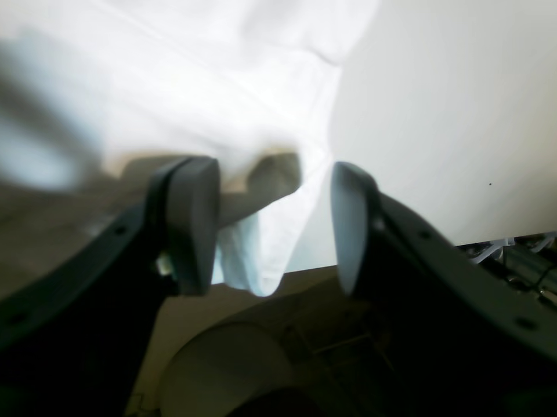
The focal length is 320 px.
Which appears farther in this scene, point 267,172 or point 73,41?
point 267,172

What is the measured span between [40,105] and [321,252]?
0.20m

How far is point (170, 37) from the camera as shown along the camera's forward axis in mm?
121

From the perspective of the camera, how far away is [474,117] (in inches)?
10.43

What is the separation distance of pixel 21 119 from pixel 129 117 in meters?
0.04

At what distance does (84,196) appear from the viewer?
0.14 metres

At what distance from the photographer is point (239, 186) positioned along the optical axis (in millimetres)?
150

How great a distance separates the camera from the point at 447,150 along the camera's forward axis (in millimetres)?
270

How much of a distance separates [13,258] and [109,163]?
5.8cm

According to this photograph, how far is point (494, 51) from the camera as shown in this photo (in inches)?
9.15

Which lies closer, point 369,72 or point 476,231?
point 369,72

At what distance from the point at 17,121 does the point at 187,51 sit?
67 millimetres

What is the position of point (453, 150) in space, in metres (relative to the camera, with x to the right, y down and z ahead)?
(0.150, -0.049, 0.276)

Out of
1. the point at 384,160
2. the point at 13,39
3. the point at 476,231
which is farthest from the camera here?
the point at 476,231

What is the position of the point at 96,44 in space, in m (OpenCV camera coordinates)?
(-0.064, -0.058, 0.110)

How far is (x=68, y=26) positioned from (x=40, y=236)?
0.279ft

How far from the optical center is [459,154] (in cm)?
28.5

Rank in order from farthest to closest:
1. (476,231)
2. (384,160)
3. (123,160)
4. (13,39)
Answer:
(476,231) → (384,160) → (123,160) → (13,39)

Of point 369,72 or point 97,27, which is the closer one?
point 97,27

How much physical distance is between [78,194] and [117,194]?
0.01 meters

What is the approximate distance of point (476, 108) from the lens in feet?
0.85

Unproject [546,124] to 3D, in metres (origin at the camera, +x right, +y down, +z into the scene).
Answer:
(0.288, -0.091, 0.345)

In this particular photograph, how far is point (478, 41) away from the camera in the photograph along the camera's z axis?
0.22 m
